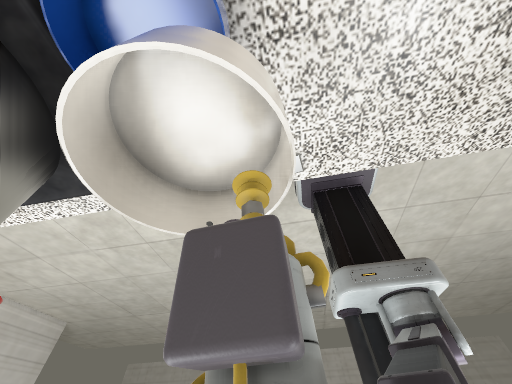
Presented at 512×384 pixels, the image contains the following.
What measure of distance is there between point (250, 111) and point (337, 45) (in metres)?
0.23

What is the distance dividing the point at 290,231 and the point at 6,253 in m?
2.85

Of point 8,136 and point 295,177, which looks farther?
point 295,177

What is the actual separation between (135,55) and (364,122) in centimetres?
35.8

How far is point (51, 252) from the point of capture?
2.18m

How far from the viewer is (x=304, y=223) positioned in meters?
1.99

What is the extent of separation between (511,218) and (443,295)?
1841mm

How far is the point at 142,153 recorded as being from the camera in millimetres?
177

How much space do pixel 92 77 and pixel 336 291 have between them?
0.82 meters

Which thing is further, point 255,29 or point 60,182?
point 60,182

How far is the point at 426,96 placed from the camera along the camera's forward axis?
1.134 ft

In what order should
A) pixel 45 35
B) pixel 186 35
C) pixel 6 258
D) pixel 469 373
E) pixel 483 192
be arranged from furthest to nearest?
1. pixel 469 373
2. pixel 6 258
3. pixel 483 192
4. pixel 45 35
5. pixel 186 35

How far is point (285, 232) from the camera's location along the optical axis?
2069 mm

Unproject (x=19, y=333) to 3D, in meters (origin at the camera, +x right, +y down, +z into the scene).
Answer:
(-3.220, 1.927, 2.939)

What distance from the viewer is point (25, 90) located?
0.912 feet

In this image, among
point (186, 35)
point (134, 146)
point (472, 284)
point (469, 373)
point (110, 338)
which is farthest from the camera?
point (469, 373)

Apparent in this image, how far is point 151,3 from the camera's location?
10.15 inches

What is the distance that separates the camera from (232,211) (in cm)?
18.4

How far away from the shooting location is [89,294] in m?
2.86

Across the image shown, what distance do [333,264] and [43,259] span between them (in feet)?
9.48

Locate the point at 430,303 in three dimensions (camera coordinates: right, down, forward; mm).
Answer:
(530, 338, 655)

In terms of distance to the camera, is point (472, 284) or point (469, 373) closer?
point (472, 284)

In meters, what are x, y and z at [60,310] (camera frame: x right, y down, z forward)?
(-2.901, 1.758, 3.203)
